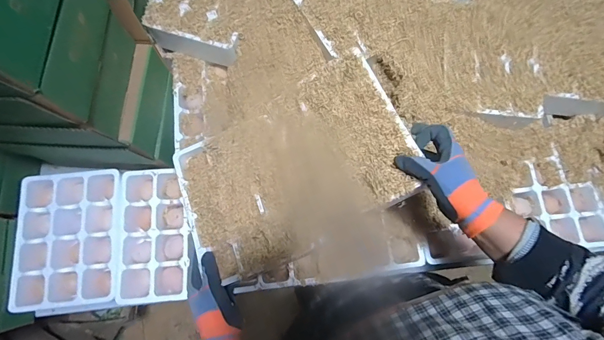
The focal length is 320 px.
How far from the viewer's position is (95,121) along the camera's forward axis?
1.518 feet

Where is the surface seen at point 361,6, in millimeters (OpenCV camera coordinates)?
(117, -323, 634)

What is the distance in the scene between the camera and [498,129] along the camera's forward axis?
0.640m

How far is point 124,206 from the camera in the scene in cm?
60.5

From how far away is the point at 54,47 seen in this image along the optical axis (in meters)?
0.374

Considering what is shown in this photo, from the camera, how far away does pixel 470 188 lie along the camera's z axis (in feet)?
1.364

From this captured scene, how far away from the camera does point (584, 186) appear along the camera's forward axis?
647 mm

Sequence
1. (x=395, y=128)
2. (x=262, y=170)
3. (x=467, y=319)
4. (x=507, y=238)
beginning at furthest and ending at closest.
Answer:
1. (x=262, y=170)
2. (x=395, y=128)
3. (x=507, y=238)
4. (x=467, y=319)

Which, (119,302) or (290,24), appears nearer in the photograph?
(119,302)

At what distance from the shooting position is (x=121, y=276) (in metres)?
0.582

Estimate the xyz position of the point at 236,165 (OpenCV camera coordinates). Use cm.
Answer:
(-10.8, -0.7, 52.9)

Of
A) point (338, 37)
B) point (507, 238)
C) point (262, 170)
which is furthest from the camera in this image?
point (338, 37)

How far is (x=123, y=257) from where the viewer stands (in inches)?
23.28

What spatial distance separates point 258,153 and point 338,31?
0.295 meters

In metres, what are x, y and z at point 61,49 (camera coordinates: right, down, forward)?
(-0.288, -0.145, 0.385)

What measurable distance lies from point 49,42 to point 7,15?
0.055m

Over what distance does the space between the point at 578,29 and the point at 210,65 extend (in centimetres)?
75.1

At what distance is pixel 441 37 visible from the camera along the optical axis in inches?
24.61

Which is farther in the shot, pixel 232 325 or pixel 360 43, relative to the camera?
pixel 360 43

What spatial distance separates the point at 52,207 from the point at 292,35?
57.2 centimetres

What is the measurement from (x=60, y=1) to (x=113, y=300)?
475mm

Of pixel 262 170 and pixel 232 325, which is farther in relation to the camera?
pixel 262 170

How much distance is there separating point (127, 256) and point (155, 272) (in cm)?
6.2
